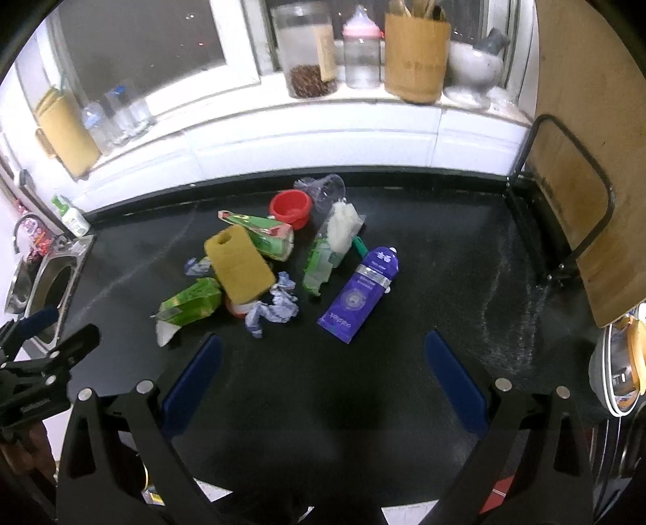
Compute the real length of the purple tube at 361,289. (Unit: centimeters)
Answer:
14.6 centimeters.
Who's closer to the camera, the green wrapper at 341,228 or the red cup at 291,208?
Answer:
The nearer one is the green wrapper.
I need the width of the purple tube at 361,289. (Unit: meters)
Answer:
Close to 0.049 meters.
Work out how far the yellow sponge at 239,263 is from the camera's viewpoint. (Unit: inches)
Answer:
12.4 inches from the camera.
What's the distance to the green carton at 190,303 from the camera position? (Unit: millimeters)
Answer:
Looks like 309 millimeters.
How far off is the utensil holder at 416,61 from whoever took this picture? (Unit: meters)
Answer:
0.237 meters or so.
